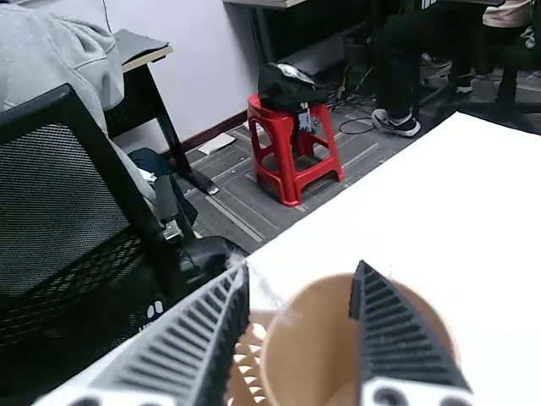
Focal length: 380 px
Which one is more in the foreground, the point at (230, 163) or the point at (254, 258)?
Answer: It's the point at (254, 258).
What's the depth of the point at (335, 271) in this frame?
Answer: The depth is 37.9 cm.
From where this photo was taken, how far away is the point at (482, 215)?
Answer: It's 39.4 cm away.
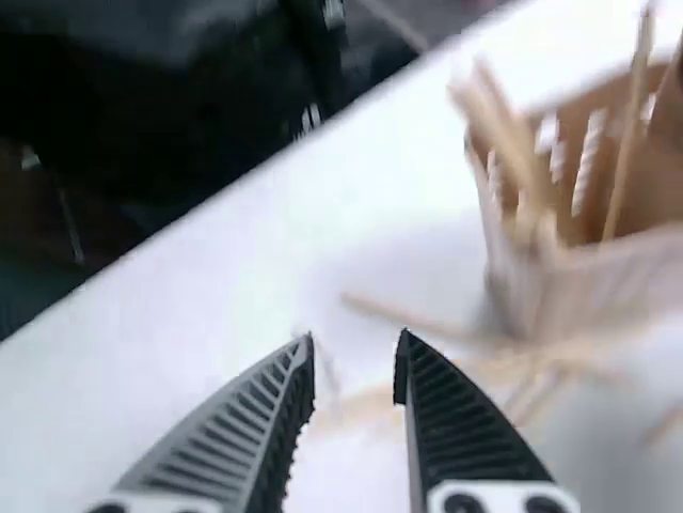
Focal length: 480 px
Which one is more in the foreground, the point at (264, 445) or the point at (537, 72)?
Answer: It's the point at (264, 445).
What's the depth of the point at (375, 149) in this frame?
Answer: The depth is 35.5 cm.
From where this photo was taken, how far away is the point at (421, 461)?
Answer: It's 8.4 cm away.
